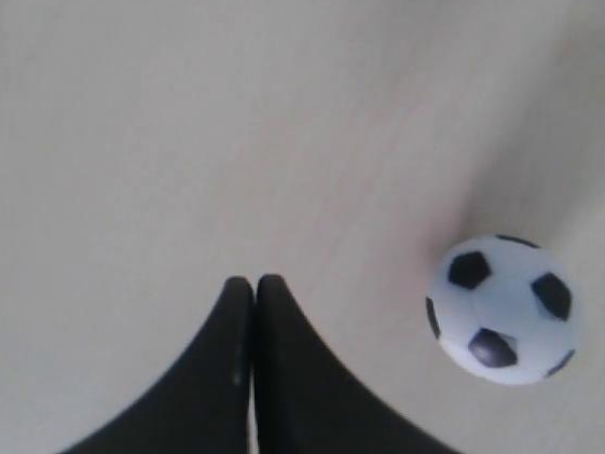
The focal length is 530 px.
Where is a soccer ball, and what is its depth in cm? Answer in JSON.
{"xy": [504, 311], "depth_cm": 11.8}
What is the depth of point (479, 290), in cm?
12.2
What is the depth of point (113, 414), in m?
0.155
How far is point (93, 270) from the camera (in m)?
0.146
